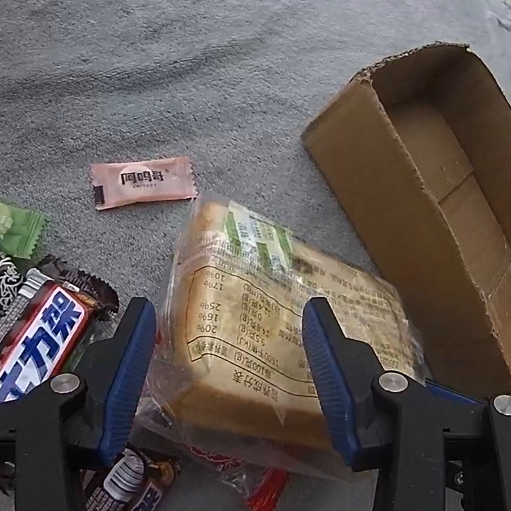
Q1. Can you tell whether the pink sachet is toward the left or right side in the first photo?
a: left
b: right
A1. a

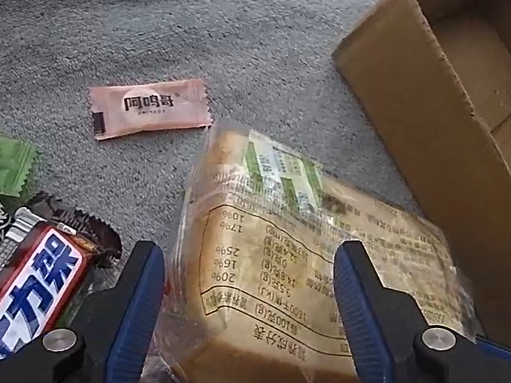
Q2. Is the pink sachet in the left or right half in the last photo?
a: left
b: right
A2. a

